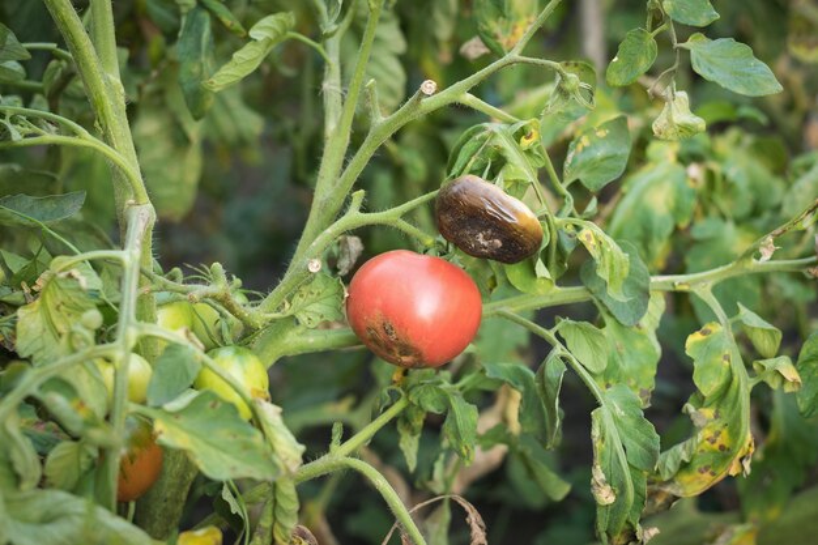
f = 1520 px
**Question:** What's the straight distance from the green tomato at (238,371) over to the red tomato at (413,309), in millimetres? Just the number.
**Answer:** 94

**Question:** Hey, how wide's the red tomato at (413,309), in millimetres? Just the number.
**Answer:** 69

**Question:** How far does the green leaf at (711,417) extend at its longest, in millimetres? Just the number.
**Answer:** 92

